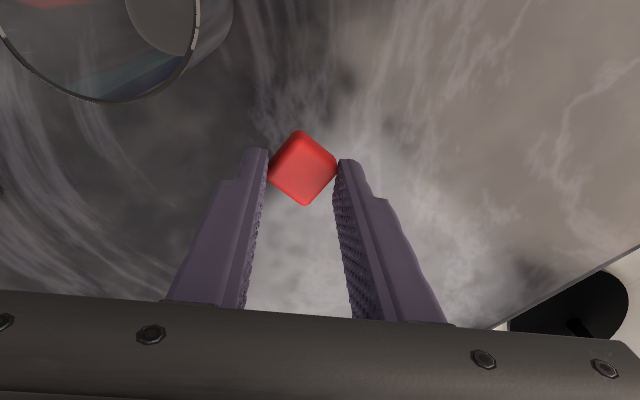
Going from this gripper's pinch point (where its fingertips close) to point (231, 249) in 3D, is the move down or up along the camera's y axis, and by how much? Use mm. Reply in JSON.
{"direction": "down", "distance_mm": 26}

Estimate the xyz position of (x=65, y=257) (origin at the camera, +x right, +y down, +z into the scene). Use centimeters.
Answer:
(-18.0, 4.1, 29.1)

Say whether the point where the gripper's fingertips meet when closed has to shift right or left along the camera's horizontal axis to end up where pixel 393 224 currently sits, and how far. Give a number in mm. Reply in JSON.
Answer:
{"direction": "right", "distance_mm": 35}

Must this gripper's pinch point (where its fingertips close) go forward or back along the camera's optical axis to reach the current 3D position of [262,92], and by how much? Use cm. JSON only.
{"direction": "forward", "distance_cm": 4.3}

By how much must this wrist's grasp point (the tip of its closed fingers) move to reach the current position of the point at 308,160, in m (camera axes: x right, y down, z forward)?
(0.004, -0.007, -0.010)

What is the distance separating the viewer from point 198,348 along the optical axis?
68mm

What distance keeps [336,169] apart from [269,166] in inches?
1.29

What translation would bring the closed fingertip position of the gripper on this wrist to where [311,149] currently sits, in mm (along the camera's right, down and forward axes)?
(5, -12, -11)

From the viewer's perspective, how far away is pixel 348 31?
0.239 metres

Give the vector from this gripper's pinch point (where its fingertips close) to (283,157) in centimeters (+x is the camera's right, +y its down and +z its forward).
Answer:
(-0.8, -0.8, -1.1)

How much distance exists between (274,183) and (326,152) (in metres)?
0.031

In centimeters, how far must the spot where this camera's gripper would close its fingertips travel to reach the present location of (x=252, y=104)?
7.3

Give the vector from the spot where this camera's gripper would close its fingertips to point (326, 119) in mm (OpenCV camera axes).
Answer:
(14, -39, 52)

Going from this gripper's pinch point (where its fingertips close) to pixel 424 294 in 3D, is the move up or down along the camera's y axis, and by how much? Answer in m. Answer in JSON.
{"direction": "down", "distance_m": 0.037}

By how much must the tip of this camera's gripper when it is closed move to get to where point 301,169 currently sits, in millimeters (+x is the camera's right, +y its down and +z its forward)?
(1, -3, -9)

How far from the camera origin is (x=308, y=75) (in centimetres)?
24.8

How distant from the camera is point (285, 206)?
0.931 ft

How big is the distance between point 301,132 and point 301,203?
35mm

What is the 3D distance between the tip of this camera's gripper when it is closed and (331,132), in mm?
66

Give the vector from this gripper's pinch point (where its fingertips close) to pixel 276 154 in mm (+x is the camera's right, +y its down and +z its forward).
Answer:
(-12, -11, -1)
